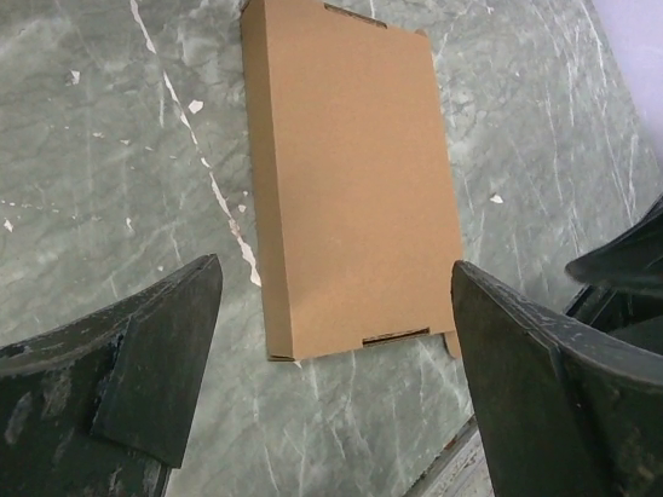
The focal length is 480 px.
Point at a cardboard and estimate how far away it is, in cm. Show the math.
Pixel: (358, 223)
Edges: (341, 9), (367, 346)
Size in pixels = sqrt((367 - 341)**2 + (346 - 9)**2) = 338 px
Actual size ~ 19.9 cm
Distance = focal length * actual size / size in pixels = 480 * 19.9 / 338 = 28.3 cm
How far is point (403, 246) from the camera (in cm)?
27.7
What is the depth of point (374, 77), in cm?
29.3
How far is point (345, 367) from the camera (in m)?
0.275
